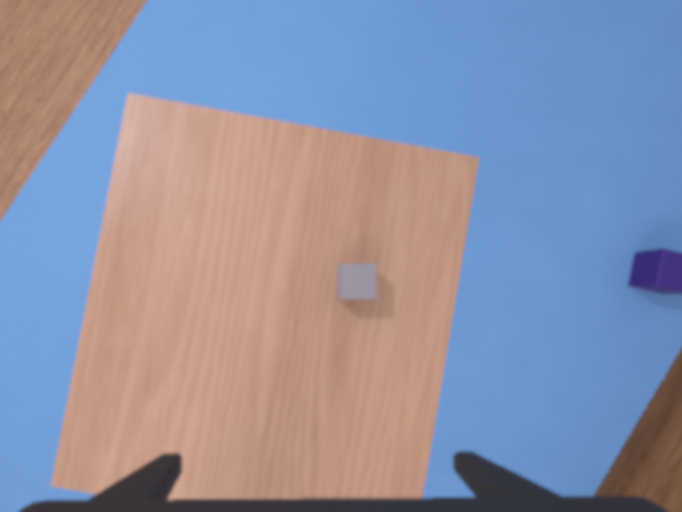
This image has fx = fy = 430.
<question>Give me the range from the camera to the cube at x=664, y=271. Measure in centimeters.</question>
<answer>48.5 cm.</answer>
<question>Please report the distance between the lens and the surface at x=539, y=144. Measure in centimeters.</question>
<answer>52.6 cm.</answer>
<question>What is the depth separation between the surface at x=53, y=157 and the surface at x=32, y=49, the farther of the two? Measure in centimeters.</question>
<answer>85.4 cm.</answer>
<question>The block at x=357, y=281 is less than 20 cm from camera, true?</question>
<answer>No.</answer>
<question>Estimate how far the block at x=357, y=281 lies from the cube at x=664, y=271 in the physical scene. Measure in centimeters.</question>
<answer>31.9 cm.</answer>
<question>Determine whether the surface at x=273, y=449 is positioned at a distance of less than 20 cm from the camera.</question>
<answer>No.</answer>
